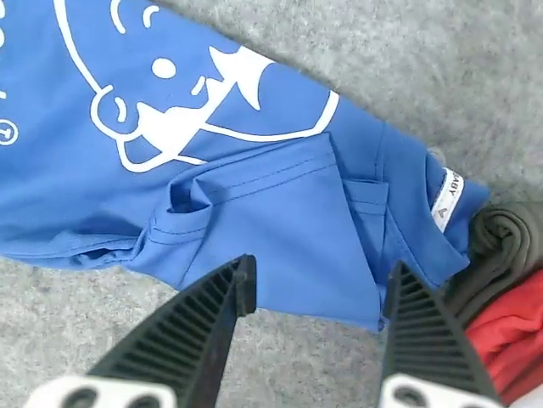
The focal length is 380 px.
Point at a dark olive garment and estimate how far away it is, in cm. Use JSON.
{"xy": [501, 242], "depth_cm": 19.0}
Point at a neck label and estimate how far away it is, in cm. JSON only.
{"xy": [447, 197], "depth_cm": 19.8}
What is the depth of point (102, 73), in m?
0.193
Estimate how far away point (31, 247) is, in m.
0.198
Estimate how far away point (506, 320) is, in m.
0.182
